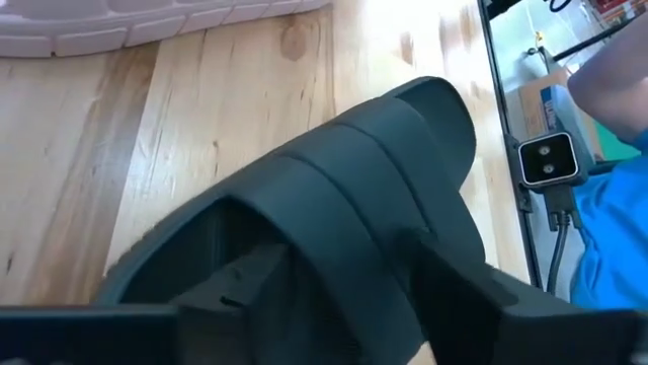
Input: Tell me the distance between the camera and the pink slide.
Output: 10cm
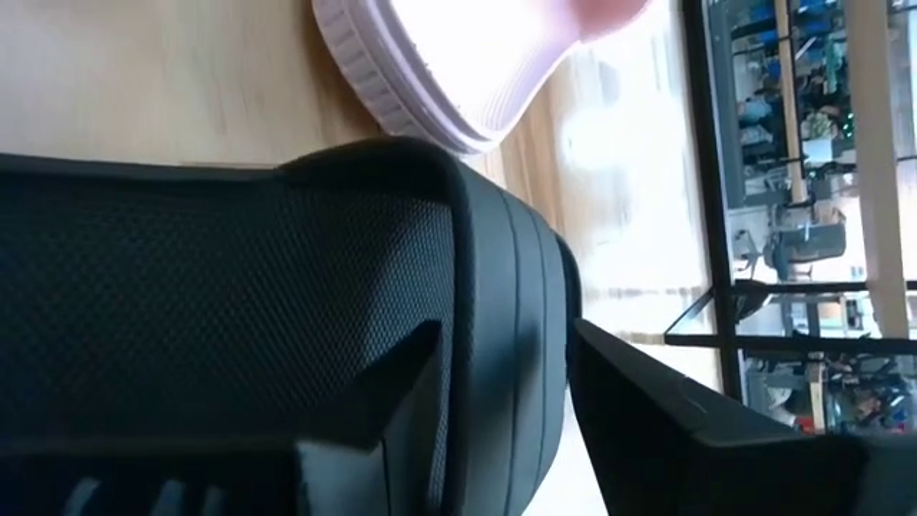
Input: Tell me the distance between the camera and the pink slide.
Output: 11cm
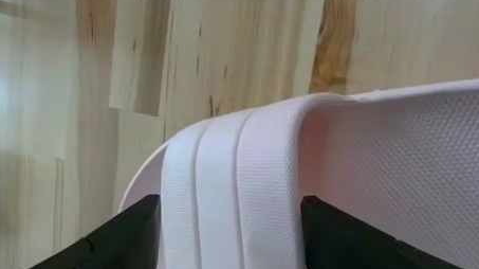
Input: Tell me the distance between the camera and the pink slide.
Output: 13cm
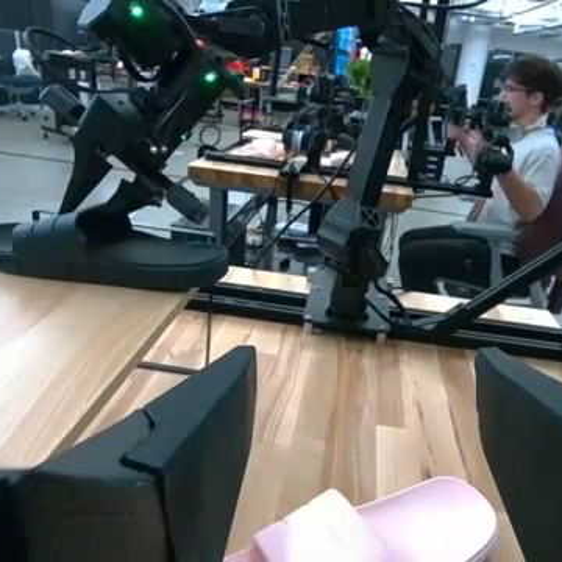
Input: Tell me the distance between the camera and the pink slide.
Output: 41cm
